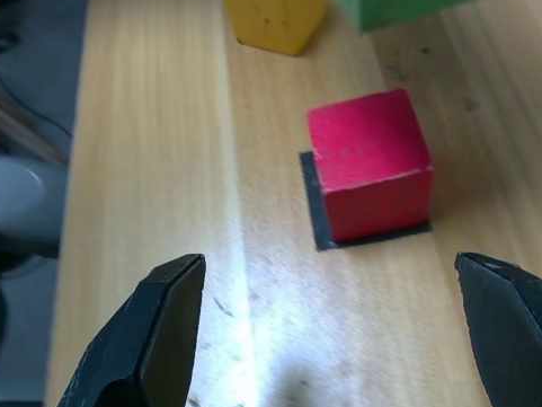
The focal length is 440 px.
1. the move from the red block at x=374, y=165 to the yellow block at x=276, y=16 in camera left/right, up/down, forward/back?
Left: 37 millimeters; up: 91 millimeters; forward: 68 millimeters
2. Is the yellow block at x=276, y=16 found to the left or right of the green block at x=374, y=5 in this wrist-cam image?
Left
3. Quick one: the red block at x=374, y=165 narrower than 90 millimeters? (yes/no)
Yes
